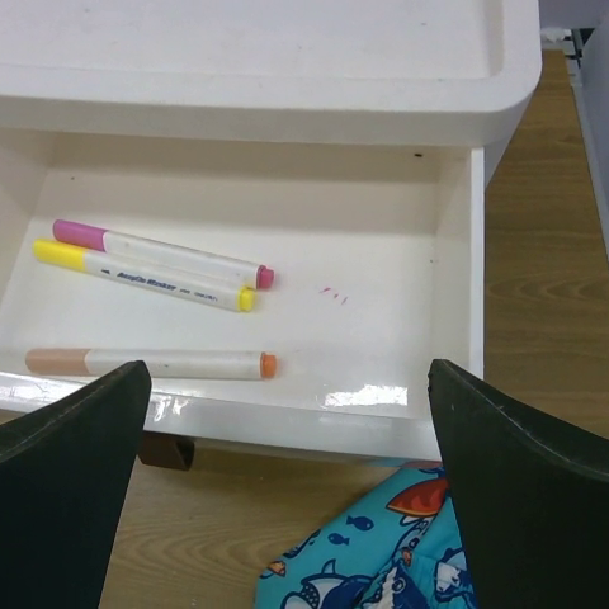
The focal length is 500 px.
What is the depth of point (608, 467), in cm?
7.0
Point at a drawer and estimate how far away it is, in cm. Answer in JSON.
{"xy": [369, 231], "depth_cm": 27.2}
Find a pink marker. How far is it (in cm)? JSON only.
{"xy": [118, 244], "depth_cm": 26.3}
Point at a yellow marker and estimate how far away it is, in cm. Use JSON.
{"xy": [189, 286], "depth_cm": 25.6}
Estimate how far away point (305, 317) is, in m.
0.26
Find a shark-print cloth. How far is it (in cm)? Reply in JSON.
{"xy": [392, 552], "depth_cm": 33.6}
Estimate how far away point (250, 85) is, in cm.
19.9
